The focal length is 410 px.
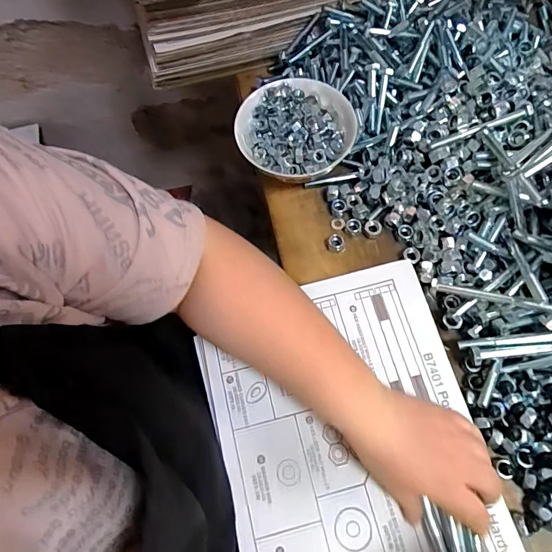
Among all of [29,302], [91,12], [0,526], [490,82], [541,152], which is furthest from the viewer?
[91,12]

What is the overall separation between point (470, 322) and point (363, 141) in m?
0.235

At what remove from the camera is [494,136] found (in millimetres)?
424

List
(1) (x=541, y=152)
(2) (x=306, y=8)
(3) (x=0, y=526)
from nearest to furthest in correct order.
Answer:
(3) (x=0, y=526)
(1) (x=541, y=152)
(2) (x=306, y=8)

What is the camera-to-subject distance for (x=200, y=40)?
1.655 feet

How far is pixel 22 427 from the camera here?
0.578 feet

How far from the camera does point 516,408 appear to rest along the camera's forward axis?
0.366 meters

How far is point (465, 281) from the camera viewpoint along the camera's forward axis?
16.24 inches

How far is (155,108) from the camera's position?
0.888 meters

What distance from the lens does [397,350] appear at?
1.294 ft

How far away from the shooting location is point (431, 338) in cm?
39.5

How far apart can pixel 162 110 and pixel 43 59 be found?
0.770 feet

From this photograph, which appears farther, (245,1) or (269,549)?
(245,1)

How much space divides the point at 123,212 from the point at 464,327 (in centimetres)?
33.4

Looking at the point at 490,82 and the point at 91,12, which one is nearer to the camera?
the point at 490,82

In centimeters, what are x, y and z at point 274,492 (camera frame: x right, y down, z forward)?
(-0.2, 18.6, 35.1)

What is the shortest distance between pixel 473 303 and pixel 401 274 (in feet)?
0.242

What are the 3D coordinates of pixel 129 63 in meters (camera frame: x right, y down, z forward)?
(-0.282, -0.408, 0.783)

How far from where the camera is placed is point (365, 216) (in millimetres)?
462

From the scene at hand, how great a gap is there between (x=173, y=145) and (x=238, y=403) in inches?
29.45

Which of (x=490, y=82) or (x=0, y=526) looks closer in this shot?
(x=0, y=526)

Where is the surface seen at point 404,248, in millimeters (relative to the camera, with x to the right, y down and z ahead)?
(140, -30, 447)

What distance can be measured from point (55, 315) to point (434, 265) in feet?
1.160
